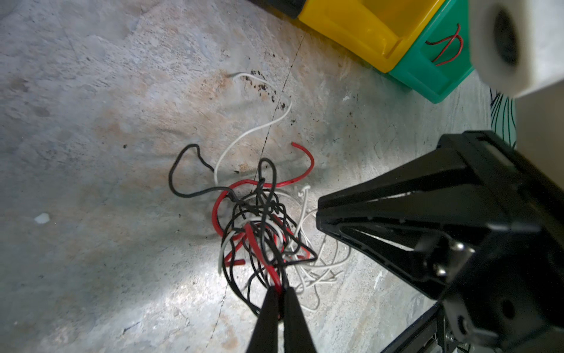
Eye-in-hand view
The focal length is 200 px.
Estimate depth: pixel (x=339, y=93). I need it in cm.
21.2 cm or so.
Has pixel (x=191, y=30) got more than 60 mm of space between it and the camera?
Yes.
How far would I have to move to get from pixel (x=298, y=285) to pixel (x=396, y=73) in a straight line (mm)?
Looks like 228 mm.
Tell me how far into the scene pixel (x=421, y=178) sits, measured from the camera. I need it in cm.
Roughly 10.6 cm.
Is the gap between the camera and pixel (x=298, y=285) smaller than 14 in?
Yes.
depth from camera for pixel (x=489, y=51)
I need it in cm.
Its depth is about 8.1 cm.
